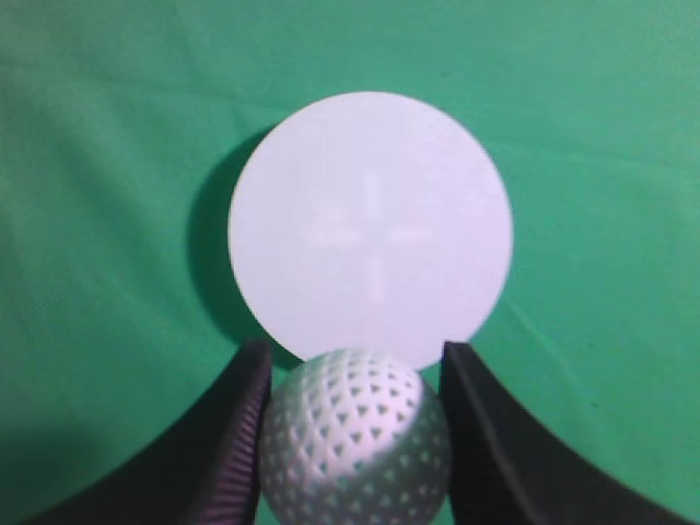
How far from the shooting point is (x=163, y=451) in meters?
0.076

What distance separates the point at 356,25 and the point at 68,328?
18.2cm

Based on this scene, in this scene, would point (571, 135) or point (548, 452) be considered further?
point (571, 135)

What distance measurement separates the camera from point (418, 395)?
101 millimetres

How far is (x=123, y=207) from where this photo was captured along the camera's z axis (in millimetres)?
237

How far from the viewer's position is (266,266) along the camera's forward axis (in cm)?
22.5

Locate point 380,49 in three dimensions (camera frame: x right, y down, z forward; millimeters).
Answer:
(13, -85, 237)

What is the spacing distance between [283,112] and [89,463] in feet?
0.569

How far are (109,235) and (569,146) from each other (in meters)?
0.203

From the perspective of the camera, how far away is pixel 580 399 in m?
0.227

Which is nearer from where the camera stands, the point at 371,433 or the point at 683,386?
the point at 371,433

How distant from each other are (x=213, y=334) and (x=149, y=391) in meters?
0.037

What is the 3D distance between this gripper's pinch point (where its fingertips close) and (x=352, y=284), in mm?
107

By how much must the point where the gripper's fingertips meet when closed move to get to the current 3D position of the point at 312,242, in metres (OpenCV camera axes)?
(-0.018, -0.033, 0.106)

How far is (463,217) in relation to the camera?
8.96 inches

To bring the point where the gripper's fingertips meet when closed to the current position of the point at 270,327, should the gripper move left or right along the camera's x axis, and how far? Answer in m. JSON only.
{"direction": "left", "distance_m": 0.035}

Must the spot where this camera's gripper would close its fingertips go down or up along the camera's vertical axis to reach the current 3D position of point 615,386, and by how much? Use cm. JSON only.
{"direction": "down", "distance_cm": 2.8}

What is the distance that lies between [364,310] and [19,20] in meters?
0.200

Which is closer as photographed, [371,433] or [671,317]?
[371,433]

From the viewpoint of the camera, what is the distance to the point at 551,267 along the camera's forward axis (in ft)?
0.754

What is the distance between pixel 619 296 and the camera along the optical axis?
8.97 inches

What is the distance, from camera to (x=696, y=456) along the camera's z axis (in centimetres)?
22.3

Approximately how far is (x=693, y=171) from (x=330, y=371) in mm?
203

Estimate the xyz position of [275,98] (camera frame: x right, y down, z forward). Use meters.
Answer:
(-0.033, -0.064, 0.237)

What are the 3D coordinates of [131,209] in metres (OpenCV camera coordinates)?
(-0.096, -0.015, 0.237)
